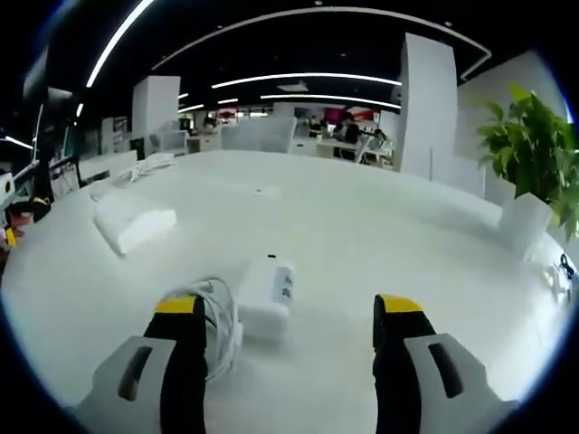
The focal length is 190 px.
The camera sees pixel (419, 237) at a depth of 231 mm.
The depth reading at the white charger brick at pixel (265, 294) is 107 mm.
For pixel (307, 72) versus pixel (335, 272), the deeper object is pixel (307, 72).
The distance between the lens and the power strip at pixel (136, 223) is 169 mm.
